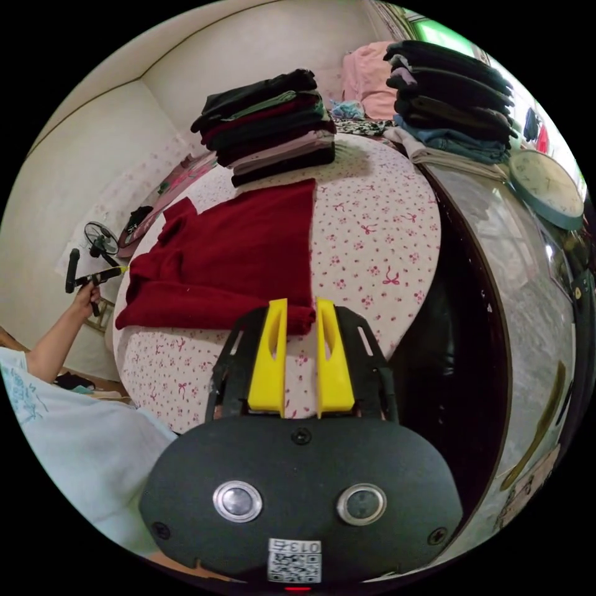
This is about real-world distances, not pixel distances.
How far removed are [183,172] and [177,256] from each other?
2.576 metres

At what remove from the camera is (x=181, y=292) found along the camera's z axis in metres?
0.339

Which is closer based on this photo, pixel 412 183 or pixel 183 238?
pixel 412 183

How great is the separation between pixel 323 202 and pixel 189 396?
1.604 ft

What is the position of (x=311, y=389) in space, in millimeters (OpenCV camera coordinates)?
(17, 114, 214)

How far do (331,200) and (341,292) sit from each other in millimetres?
240

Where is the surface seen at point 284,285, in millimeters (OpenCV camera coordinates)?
(-24, -28, 284)

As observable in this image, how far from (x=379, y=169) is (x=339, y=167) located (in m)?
0.116

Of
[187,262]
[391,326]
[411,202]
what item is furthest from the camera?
[187,262]

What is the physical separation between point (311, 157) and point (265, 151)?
14.4 cm

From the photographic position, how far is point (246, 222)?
386 mm

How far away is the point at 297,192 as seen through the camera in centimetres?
38.4

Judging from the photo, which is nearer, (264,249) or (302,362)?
(302,362)

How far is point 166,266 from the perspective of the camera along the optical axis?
389 millimetres

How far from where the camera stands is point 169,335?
0.335m

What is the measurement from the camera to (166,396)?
273mm

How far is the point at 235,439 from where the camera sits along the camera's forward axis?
43 mm

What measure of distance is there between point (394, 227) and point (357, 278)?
135 mm

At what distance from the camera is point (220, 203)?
0.487 meters

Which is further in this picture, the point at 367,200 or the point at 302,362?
the point at 367,200

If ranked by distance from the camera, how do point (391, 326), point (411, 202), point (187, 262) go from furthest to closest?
point (187, 262)
point (411, 202)
point (391, 326)

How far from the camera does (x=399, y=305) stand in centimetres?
22.4

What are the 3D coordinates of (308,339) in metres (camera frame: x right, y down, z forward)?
(0.013, 0.051, 0.242)
